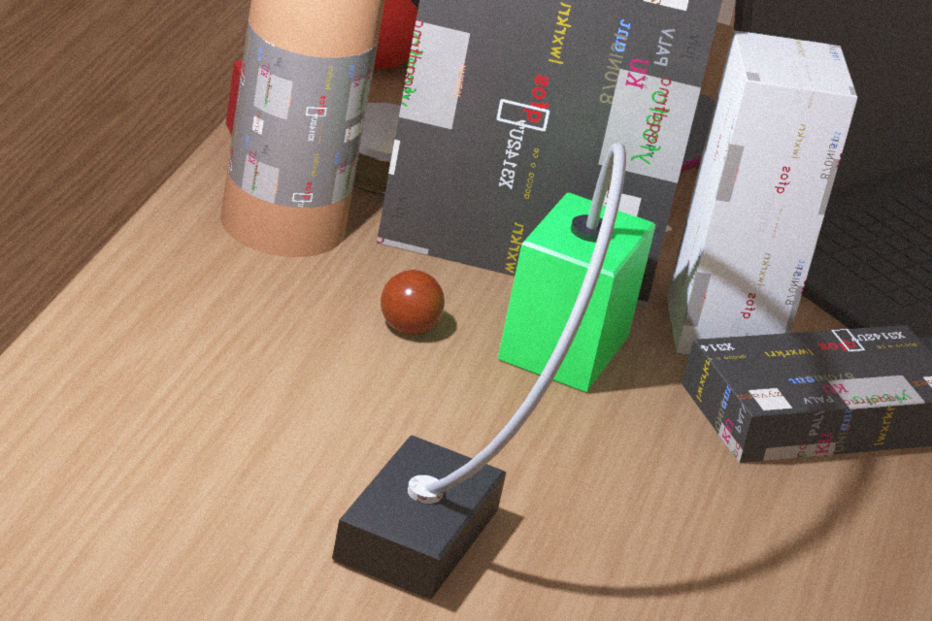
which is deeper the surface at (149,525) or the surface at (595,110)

The farther one is the surface at (595,110).

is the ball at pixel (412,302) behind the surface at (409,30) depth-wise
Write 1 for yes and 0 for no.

0

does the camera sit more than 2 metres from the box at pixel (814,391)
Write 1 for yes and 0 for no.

0

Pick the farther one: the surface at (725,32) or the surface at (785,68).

The farther one is the surface at (725,32).

